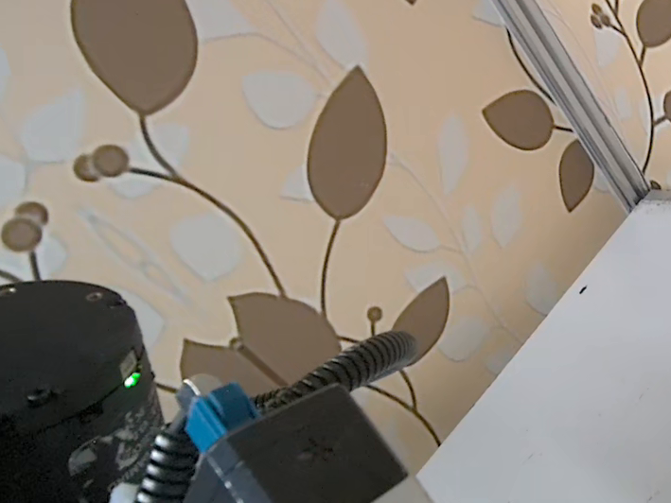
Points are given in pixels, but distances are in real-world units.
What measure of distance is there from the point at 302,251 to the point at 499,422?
0.895 feet

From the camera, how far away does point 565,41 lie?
740 mm

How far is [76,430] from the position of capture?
185 millimetres

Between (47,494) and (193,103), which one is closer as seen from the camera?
(47,494)

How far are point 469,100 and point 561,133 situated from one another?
134 millimetres

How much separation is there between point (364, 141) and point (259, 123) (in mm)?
105

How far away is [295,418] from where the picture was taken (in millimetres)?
132

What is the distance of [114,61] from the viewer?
27.41 inches

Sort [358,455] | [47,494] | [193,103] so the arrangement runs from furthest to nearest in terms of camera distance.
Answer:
1. [193,103]
2. [47,494]
3. [358,455]

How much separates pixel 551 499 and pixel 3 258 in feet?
1.69

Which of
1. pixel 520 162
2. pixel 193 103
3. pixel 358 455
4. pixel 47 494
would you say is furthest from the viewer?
pixel 520 162

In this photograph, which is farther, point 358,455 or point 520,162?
point 520,162

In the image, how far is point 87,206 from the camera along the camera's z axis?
0.70 meters

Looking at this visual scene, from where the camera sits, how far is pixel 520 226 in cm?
79.6

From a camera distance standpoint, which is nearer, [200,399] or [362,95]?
[200,399]

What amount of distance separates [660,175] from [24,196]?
2.163 ft

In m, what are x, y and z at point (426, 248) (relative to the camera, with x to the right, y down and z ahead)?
(0.110, -0.004, 0.770)

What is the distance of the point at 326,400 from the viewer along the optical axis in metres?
0.14

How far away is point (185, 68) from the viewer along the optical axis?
708 mm

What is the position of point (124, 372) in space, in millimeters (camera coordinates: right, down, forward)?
(-49, 30, 192)

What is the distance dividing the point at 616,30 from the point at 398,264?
348mm

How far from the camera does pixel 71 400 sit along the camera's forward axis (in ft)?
0.60

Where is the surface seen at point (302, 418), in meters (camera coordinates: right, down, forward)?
(-0.005, 0.031, 0.133)
